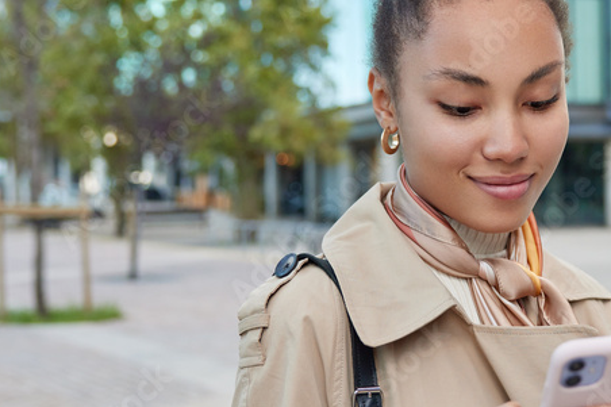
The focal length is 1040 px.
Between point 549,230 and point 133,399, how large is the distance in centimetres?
2616

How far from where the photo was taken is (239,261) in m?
22.3

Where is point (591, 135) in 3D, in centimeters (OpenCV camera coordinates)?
(901, -215, 3218)

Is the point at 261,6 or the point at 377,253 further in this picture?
the point at 261,6

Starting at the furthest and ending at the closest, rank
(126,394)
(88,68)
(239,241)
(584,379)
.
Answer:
(239,241)
(88,68)
(126,394)
(584,379)

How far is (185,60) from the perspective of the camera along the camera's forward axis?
21.9m

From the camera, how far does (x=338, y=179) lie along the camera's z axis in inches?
1630

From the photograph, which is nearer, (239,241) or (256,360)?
(256,360)

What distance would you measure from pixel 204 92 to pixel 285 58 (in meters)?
3.60

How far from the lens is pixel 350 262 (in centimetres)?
139

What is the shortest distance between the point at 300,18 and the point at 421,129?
23.7 meters

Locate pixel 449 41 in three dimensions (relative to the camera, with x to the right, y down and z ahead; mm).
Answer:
(191, -216, 1380)

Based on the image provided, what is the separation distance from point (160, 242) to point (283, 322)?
28.9m

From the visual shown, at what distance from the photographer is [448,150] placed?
1404 mm

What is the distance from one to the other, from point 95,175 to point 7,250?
29.2m

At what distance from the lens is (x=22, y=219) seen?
44.0 feet

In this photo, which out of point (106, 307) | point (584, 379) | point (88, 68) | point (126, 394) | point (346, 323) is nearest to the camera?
point (584, 379)

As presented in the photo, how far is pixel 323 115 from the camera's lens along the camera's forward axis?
26381 millimetres

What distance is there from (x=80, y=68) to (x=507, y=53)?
23590mm

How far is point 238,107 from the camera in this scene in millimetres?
24026

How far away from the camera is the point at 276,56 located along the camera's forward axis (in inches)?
989

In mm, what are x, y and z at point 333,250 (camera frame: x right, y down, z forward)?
(38, 64, 1419)
